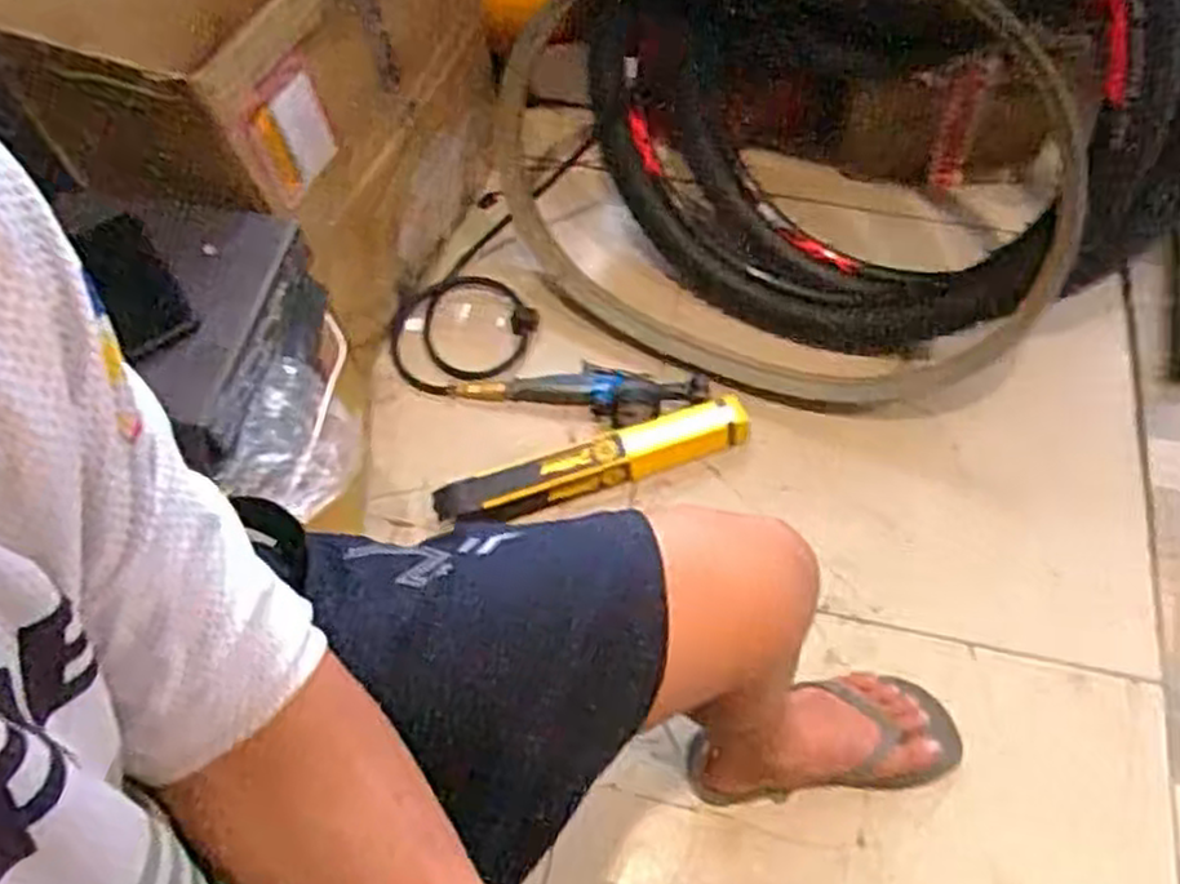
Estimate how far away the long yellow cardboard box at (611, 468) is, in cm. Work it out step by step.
Opposite edges: (437, 518), (746, 417)
Physical size ≈ 39.0 cm
Apparent size = √((746 − 437)² + (518 − 417)²) = 325 px
Focal length ≈ 930 px
Distance = focal length × physical size ÷ apparent size = 930 × 39.0 ÷ 325 = 111.6 cm
